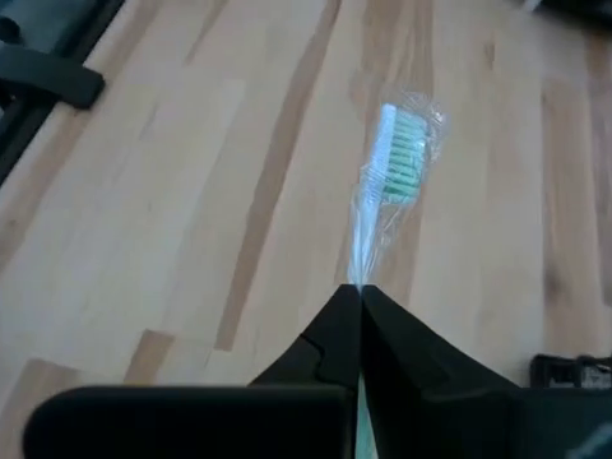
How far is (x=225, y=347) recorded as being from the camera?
21.0 centimetres

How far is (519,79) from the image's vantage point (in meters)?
0.329

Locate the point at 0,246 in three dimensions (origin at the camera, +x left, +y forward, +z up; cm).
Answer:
(15.4, 21.0, -0.9)

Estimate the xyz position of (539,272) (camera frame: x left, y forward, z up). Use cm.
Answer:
(-15.2, 26.1, -2.8)

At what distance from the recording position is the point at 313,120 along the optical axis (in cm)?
27.5

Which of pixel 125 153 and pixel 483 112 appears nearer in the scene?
pixel 125 153

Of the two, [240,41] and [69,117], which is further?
[240,41]

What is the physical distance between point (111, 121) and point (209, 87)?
0.064 meters

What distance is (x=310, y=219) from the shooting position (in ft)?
0.808

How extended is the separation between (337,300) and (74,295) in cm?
16.8

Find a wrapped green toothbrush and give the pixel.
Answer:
(393,161)

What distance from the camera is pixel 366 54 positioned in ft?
1.011

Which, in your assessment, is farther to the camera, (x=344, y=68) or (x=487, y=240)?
(x=344, y=68)

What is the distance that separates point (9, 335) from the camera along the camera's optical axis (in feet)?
0.641

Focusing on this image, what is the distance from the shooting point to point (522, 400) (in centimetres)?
3.4

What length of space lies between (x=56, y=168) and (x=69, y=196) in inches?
0.76

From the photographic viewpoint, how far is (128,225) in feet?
0.741

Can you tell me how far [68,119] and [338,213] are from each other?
0.168m
